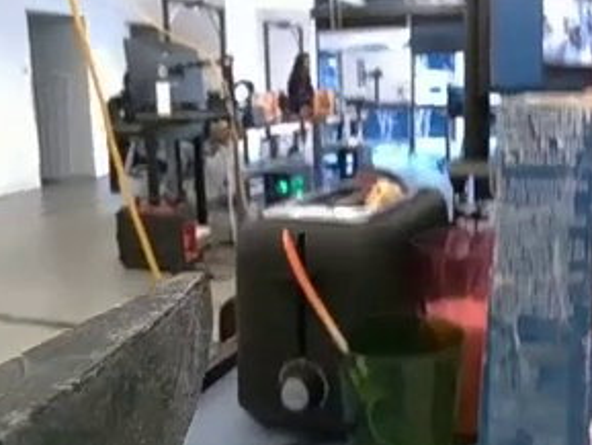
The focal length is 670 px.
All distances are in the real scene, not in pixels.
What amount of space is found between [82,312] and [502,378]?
3421 mm

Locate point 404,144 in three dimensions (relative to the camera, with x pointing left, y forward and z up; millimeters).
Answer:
(-822, 4897, 585)

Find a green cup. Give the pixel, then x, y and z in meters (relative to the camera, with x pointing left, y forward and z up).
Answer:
[402,415], at (-0.068, 0.414, -0.120)

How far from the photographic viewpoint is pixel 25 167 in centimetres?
621.7

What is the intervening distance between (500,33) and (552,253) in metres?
0.733

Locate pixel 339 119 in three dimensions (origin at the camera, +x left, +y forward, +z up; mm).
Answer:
(-335, 4945, 768)

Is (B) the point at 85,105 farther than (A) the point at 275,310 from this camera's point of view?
Yes

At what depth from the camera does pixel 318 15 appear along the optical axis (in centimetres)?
504.4

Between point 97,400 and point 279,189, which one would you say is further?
point 279,189

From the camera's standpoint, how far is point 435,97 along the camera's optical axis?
4.837 metres

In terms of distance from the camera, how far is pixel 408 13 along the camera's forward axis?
4.964 meters

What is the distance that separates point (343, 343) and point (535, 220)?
6.24 inches

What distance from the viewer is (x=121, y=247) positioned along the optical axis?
451.2 centimetres

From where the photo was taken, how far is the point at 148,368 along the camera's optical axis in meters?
0.088

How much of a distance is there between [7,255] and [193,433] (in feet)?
15.301

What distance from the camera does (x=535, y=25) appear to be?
1023 millimetres

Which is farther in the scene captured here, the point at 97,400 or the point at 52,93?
the point at 52,93

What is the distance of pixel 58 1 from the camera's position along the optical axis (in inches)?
240.54
